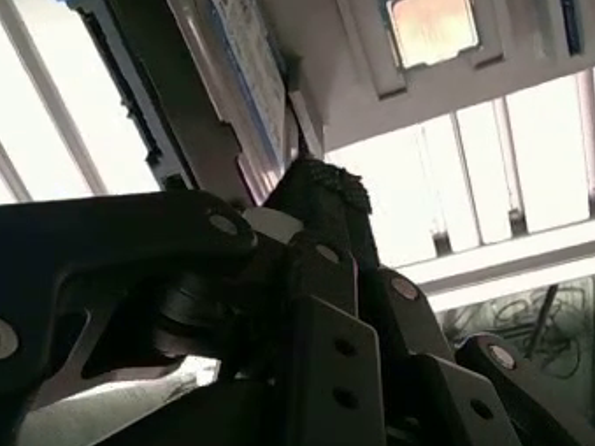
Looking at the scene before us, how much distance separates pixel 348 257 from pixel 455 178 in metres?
0.240

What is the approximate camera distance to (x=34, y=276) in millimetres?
81

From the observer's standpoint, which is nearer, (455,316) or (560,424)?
(560,424)

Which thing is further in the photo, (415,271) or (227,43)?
(415,271)

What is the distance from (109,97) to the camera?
1.081 feet

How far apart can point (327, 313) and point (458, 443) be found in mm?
25

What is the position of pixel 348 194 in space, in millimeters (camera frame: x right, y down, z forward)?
(11, -6, 153)

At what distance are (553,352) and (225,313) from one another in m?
1.494

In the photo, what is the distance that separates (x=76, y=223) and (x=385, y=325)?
5.3 centimetres

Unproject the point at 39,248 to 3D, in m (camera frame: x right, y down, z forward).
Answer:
(-0.032, 0.003, 0.086)

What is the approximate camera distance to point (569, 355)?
148.0 cm

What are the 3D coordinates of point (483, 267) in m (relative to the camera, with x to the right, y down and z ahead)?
(0.101, 0.024, 0.380)

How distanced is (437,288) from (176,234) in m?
0.302

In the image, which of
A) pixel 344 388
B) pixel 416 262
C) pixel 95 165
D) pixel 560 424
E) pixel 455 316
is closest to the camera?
pixel 344 388

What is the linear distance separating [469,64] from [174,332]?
0.781ft

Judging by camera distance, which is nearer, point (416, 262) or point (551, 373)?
point (416, 262)

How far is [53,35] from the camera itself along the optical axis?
0.315 m

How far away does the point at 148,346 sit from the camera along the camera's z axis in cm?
10.5

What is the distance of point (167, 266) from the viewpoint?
10.0 cm

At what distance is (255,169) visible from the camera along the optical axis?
0.183 m

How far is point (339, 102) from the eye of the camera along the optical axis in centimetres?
32.0

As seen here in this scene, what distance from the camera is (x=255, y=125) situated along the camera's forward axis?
20.0cm

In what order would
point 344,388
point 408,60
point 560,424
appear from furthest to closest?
1. point 408,60
2. point 560,424
3. point 344,388
